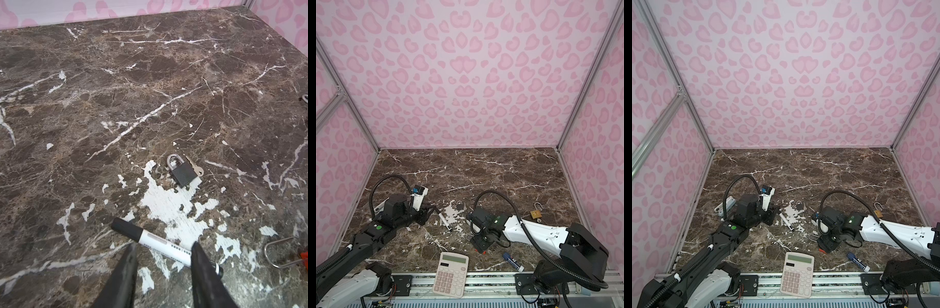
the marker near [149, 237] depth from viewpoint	20.7 centimeters
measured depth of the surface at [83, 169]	25.1 centimeters
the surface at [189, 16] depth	51.1 centimeters
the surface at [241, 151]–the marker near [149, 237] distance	21.6 centimeters
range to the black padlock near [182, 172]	25.7 centimeters
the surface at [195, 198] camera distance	25.4 centimeters
